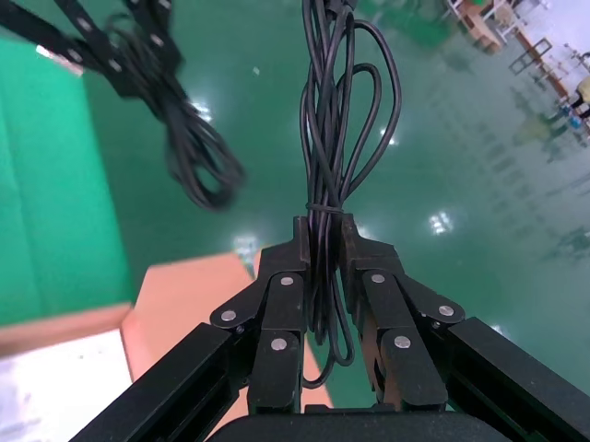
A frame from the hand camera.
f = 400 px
* **closer one (the surface at 532,387, the surface at 226,19):** surface at 532,387
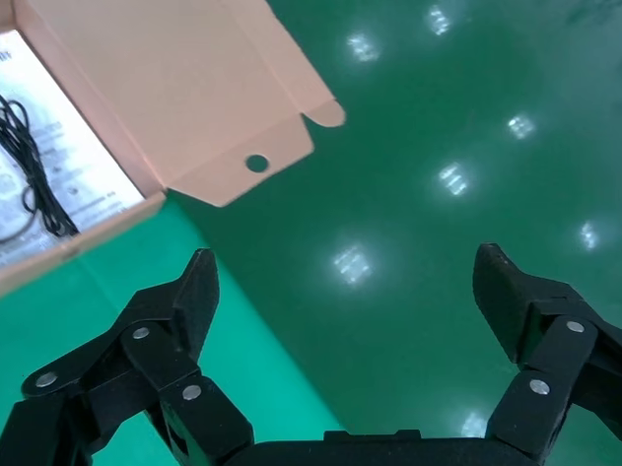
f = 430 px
* **closer one (the surface at 613,290, the surface at 354,414):** surface at 354,414
